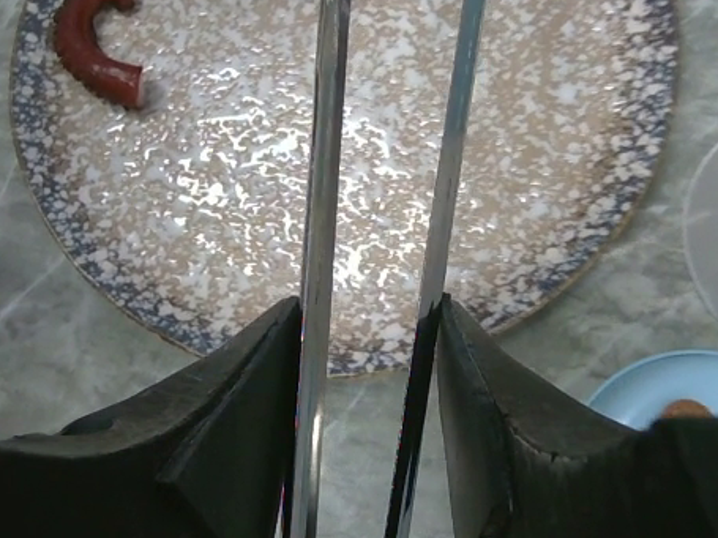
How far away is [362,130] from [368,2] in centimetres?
5.8

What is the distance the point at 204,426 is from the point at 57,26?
0.24m

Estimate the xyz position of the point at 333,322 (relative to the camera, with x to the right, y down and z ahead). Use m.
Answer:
(-0.010, 0.021, 0.245)

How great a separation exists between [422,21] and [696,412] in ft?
0.61

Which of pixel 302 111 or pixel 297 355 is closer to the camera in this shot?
pixel 297 355

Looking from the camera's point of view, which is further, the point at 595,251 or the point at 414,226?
the point at 414,226

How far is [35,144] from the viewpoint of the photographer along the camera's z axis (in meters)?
0.26

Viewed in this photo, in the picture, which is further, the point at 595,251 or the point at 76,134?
the point at 76,134

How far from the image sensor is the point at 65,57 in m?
0.26

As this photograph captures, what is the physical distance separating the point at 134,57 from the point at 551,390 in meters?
0.25

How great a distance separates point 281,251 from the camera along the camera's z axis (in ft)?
0.83

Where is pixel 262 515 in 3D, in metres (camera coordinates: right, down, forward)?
(-0.017, 0.043, 0.110)

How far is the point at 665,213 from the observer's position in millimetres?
247

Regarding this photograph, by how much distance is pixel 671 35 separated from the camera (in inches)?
9.19

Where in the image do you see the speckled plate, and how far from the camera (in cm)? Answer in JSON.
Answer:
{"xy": [567, 179], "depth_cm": 24.3}

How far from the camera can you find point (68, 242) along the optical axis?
0.25 m

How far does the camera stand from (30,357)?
0.27m

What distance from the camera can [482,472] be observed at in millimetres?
76

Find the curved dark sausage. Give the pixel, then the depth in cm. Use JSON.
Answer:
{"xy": [73, 33], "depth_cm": 25.7}
